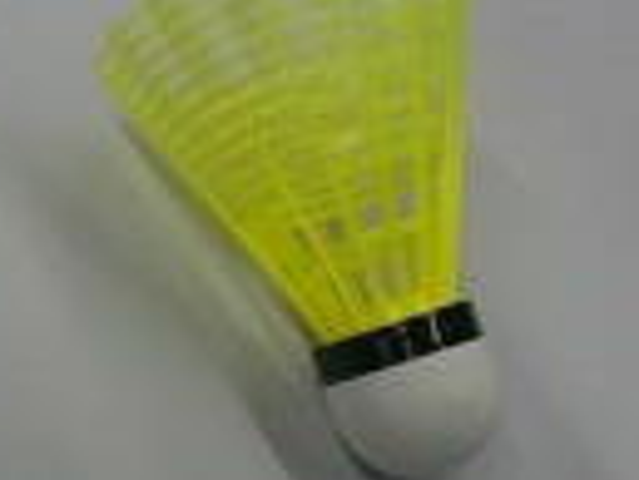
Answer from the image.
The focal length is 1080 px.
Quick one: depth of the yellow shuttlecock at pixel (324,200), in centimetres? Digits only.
15.9
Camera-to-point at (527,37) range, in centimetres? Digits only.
24.1
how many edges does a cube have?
a cube has 12 edges.
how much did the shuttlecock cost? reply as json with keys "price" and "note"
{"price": null, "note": "can't tell the price from the photo"}
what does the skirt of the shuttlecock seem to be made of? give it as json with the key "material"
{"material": "plastic"}
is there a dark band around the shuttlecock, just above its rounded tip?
yes, there is
